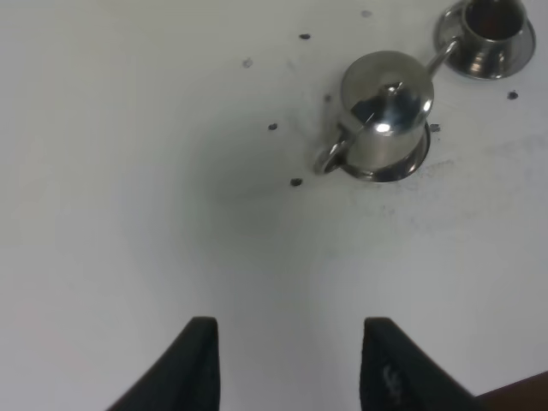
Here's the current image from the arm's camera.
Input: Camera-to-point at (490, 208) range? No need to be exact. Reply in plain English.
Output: Approximately 465 mm.
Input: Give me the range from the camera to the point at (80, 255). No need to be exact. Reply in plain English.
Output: Looks like 478 mm.
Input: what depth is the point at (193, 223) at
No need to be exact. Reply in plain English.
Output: About 481 mm from the camera.
